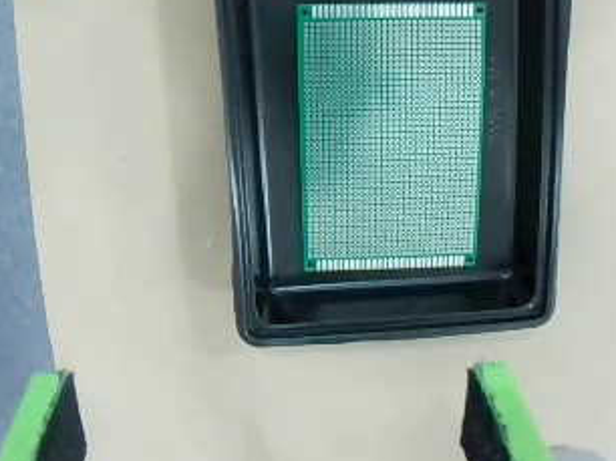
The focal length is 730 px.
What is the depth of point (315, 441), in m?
0.36
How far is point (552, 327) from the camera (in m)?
0.34
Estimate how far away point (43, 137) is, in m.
0.32
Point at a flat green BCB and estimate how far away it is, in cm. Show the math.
Location: (393, 135)
Edges: (391, 2), (396, 268)
Size in the image = √((396 − 391)² + (268 − 2)²) = 266 px
Actual size ≈ 11.9 cm
Depth = focal length × actual size / size in the image = 730 × 11.9 / 266 = 32.7 cm
